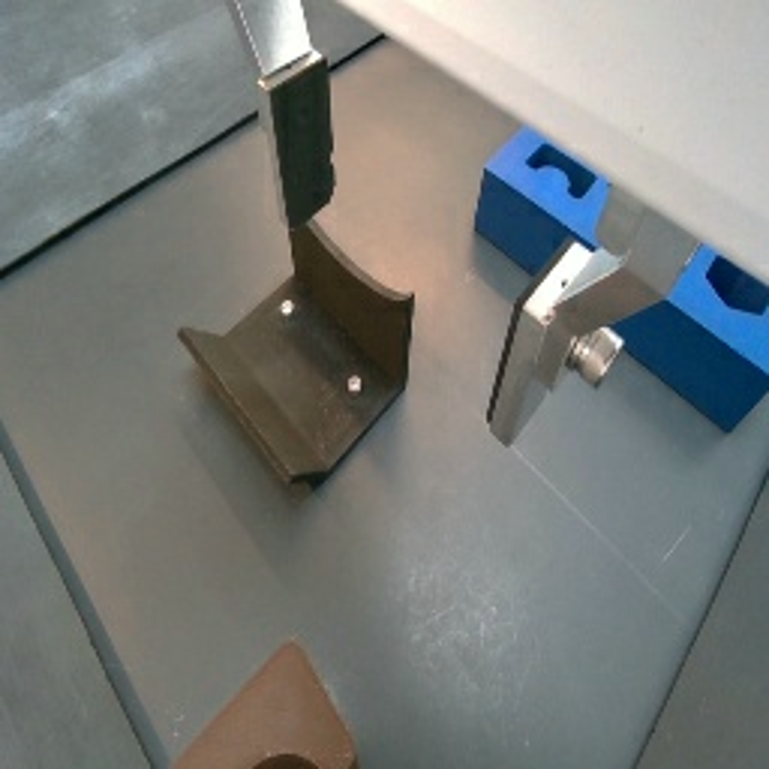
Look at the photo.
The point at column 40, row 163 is 3.6 cm above the work surface.
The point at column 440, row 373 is 0.0 cm above the work surface.
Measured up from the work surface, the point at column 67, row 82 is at 6.2 cm.
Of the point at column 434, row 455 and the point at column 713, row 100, the point at column 713, row 100 is higher.
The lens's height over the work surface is 28.5 cm.
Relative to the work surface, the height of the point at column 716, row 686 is 2.0 cm.
